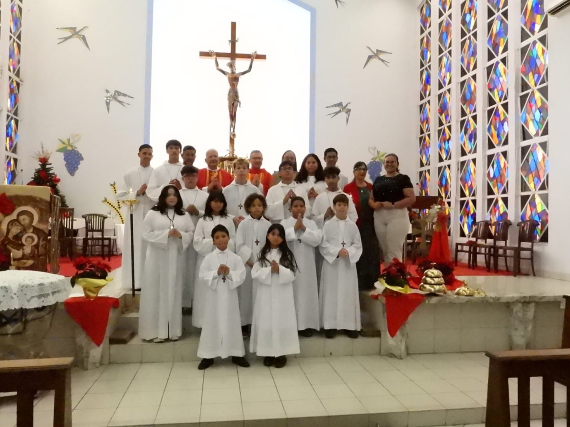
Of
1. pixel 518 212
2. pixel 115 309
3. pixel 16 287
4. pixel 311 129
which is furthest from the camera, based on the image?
pixel 311 129

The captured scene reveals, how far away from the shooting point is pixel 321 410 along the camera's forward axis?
3.33 m

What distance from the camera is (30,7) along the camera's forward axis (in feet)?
35.7

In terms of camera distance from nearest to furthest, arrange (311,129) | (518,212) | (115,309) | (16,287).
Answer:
(16,287) → (115,309) → (518,212) → (311,129)

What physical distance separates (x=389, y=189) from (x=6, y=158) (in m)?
9.03

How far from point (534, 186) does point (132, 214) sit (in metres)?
6.70

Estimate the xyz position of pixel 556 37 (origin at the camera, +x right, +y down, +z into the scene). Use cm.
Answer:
(440, -285, 730)

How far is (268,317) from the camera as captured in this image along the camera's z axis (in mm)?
4234

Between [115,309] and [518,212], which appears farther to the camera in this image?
[518,212]

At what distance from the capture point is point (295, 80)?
41.1ft

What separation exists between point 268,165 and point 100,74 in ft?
15.7

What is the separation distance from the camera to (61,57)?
36.0 feet

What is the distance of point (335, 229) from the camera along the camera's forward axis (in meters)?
4.82

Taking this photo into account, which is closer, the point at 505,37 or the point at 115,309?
the point at 115,309

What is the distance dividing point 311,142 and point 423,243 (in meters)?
4.58

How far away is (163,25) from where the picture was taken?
12065mm

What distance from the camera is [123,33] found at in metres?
11.2

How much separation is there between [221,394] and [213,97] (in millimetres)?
10074

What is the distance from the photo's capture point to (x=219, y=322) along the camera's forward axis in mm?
4206

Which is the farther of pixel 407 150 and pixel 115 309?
pixel 407 150

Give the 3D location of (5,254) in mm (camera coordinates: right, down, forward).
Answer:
(-3212, 471, 5167)

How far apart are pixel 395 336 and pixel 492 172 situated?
5.80 metres

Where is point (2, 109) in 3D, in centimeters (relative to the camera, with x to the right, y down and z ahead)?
(-619, -229, 985)
